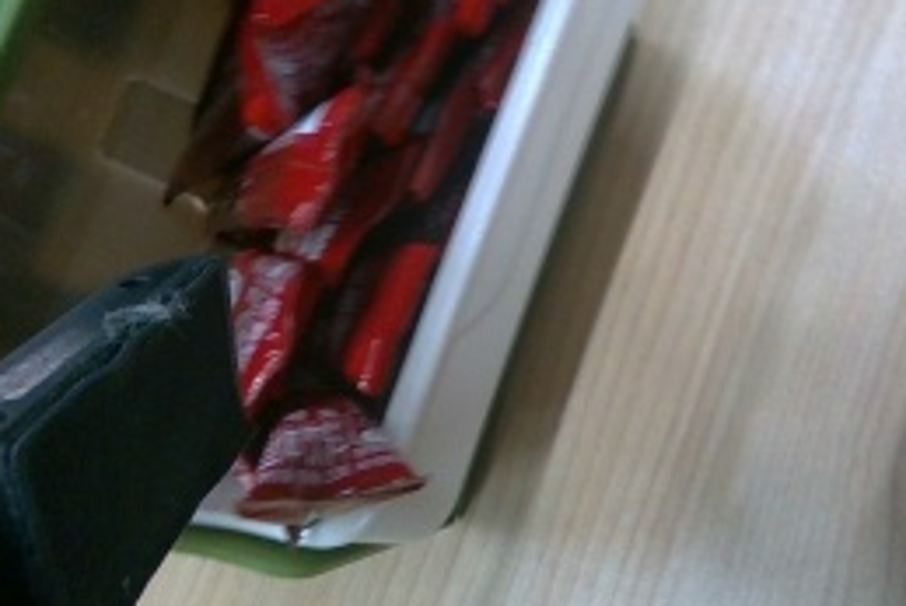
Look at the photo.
Given a 5.6cm finger opening, is the red snack packet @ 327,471 too wide? (Y/N)
=> N
To end up at the red snack packet, should the box @ 40,5 be nudged left or right?
=> right
To put the box @ 40,5 at the red snack packet, which way in the frame must it move? Answer with up or down.
=> down
